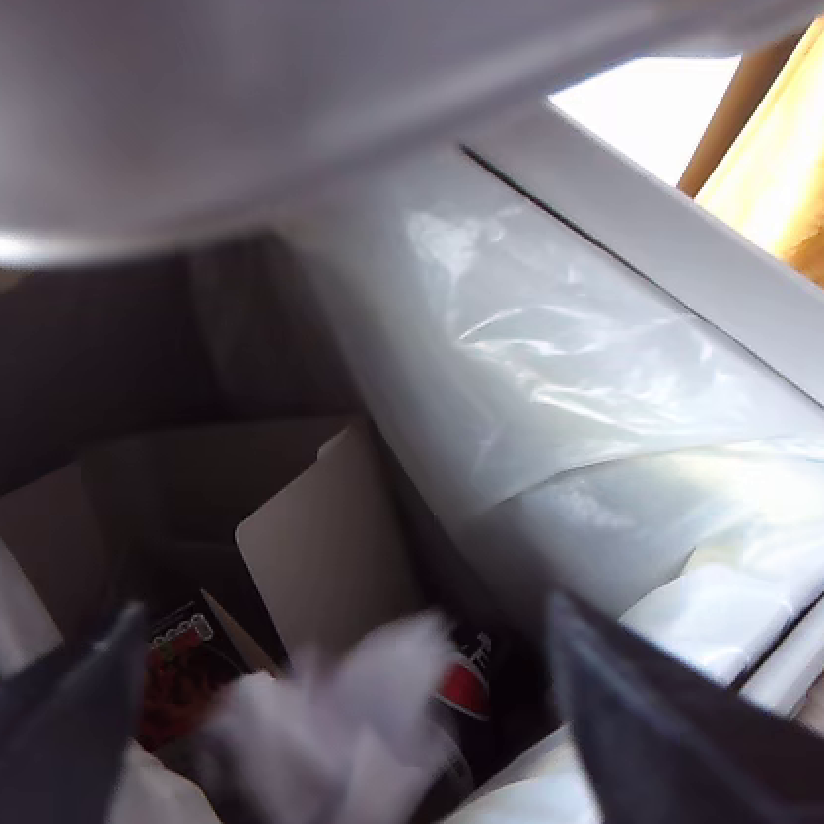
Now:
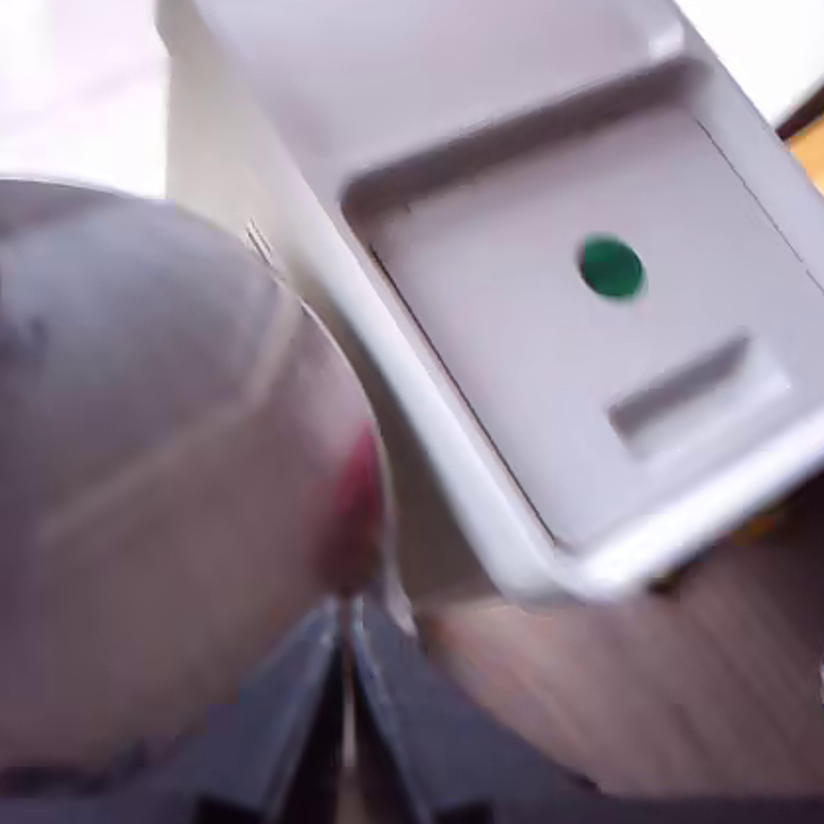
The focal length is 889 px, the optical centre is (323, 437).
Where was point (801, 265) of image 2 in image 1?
[684, 286]
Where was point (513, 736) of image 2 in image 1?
on the gripper
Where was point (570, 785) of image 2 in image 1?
on the gripper
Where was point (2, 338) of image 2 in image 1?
out of view
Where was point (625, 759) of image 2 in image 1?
out of view
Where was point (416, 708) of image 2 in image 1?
on the gripper
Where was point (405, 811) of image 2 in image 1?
on the gripper
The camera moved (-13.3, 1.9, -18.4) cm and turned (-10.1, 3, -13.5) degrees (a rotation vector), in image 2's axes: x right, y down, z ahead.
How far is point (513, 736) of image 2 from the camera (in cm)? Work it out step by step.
Same point in image 1: it moves with the camera, so can't triangulate
Depth by eye ≈ 9.1 cm
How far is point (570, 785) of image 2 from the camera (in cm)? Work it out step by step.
Same point in image 1: it moves with the camera, so can't triangulate
Depth by eye ≈ 8.0 cm
